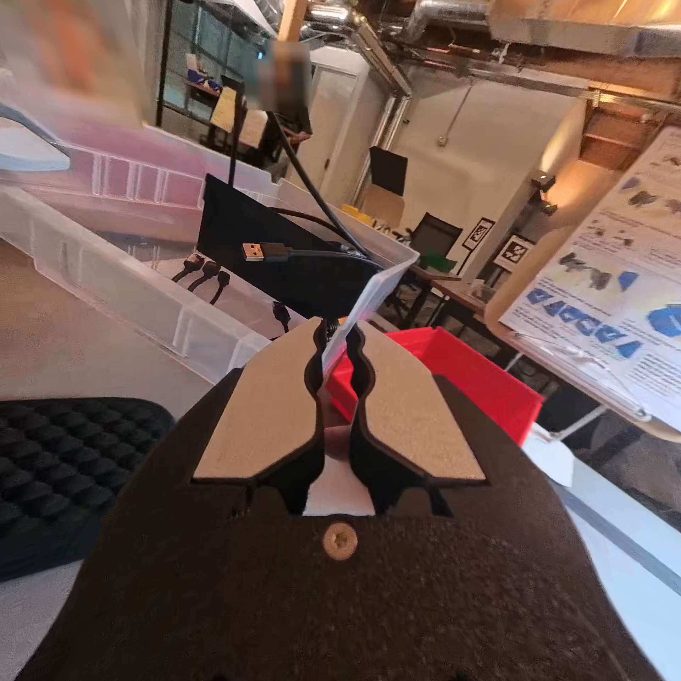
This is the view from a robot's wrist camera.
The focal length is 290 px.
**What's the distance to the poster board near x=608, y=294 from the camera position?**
465 mm.

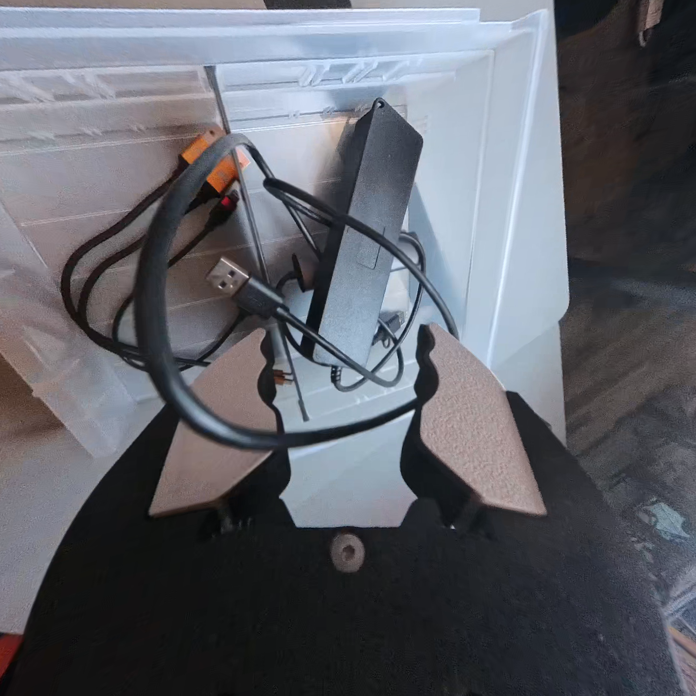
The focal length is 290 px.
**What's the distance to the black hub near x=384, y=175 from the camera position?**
195 mm.

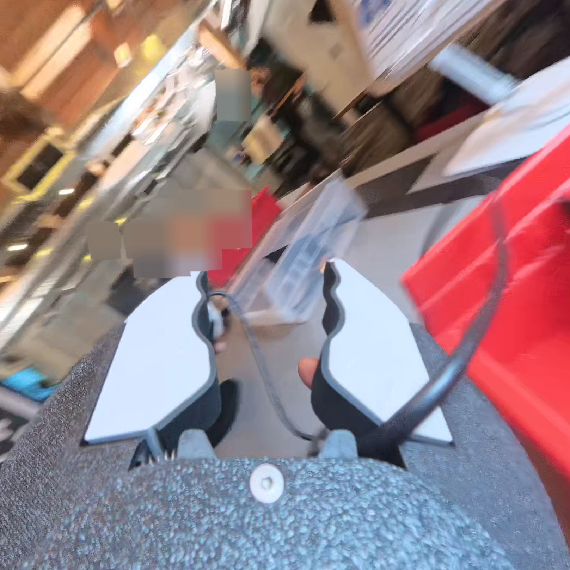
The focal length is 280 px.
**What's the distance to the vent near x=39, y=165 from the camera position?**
2921 mm.

